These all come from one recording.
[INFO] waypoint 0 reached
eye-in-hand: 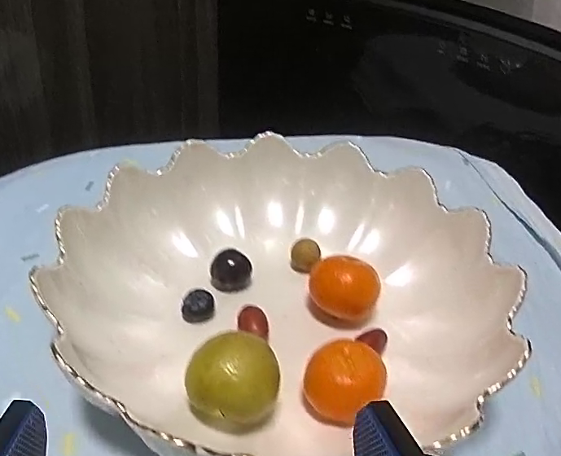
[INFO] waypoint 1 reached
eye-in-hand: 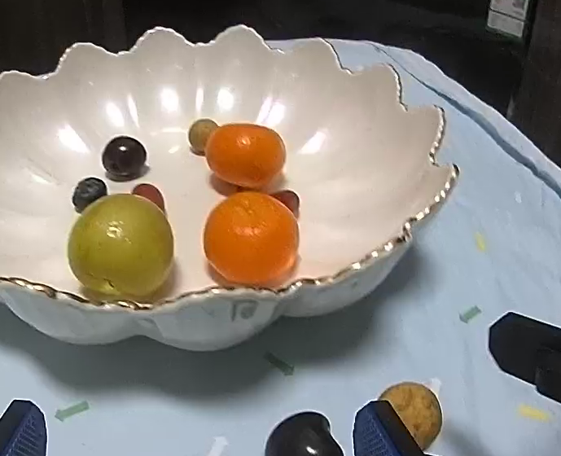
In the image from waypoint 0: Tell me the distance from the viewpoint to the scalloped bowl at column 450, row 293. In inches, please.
12.5 inches.
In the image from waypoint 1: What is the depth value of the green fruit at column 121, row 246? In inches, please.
7.8 inches.
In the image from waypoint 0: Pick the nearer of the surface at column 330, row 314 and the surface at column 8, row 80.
The surface at column 330, row 314.
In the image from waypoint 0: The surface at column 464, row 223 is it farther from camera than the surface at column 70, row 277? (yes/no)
Yes.
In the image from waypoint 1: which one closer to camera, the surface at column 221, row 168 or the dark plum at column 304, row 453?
The dark plum at column 304, row 453.
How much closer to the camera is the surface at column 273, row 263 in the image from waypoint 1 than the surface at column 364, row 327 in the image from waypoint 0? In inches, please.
3.6 inches.
